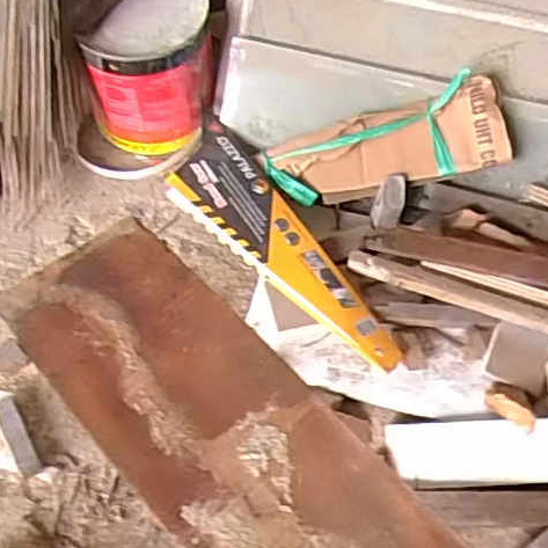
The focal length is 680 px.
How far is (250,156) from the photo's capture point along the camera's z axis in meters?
0.750

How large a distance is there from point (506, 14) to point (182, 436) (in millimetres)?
556

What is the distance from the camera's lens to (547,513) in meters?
0.606

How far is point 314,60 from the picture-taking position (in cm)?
73.4

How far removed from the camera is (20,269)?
2.392 ft

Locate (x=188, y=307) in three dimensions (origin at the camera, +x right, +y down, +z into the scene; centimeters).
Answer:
(-5.8, 2.3, 46.0)

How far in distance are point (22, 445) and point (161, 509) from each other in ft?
0.927

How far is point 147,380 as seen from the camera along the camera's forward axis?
0.428 m

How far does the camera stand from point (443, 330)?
0.713m

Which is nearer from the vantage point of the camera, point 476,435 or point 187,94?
point 476,435

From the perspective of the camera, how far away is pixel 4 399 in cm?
64.3

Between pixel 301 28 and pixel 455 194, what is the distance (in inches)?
9.73

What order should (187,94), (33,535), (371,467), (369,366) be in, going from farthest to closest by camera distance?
(187,94)
(369,366)
(33,535)
(371,467)

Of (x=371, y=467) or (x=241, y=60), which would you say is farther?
(x=241, y=60)

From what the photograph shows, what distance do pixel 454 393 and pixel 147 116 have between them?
44.3cm

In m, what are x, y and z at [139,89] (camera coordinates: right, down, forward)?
(-0.143, -0.196, 0.716)

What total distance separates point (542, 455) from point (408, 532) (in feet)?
1.013

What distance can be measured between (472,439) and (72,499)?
1.214 feet

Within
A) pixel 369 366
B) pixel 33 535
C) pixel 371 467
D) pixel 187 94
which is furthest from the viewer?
pixel 187 94

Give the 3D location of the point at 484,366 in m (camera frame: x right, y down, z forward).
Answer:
(0.209, 0.092, 0.672)

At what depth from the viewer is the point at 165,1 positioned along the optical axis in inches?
28.52

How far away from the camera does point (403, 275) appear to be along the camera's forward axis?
27.74 inches

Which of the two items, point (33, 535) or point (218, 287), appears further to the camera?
point (218, 287)
